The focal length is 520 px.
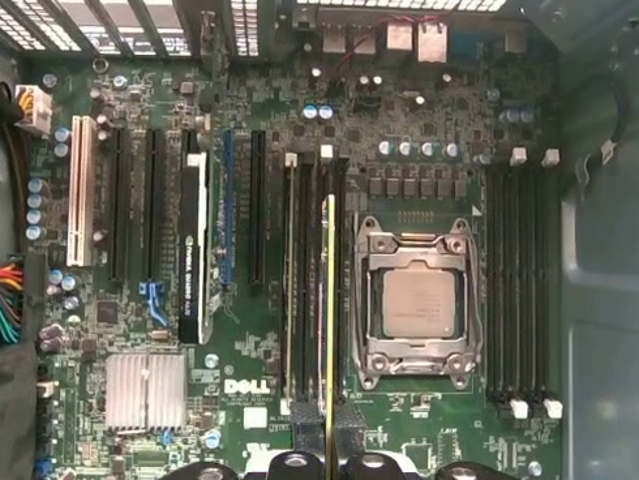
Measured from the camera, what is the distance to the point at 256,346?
0.305 meters

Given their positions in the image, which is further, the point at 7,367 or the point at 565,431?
the point at 565,431

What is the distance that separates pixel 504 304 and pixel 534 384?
0.050 meters

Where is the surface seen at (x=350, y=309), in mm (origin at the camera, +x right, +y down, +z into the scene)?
(18, 41, 310)

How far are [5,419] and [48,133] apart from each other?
6.24 inches

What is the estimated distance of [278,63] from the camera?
31.2cm

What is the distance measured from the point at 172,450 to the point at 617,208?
28.2 cm

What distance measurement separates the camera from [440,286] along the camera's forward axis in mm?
310

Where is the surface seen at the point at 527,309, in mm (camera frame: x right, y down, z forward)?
(126, 42, 321)

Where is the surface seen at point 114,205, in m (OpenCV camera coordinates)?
(-0.118, -0.020, 0.289)

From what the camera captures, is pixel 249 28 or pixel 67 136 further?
pixel 67 136

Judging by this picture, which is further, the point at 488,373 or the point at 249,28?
the point at 488,373

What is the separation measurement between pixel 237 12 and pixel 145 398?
0.697 ft

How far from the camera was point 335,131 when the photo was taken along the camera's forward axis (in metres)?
0.314

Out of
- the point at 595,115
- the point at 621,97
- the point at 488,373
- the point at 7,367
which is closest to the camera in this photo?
the point at 7,367

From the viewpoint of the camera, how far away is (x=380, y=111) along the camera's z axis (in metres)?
0.317

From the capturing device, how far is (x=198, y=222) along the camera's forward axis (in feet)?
0.772

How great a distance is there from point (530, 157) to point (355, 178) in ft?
0.342

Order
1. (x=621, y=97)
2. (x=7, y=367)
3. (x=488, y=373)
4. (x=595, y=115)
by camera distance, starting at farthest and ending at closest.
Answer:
(x=488, y=373) → (x=595, y=115) → (x=621, y=97) → (x=7, y=367)

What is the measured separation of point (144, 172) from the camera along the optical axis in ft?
0.986

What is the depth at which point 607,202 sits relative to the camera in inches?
11.46

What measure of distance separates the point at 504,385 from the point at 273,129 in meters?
0.207

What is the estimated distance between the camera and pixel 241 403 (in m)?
0.304
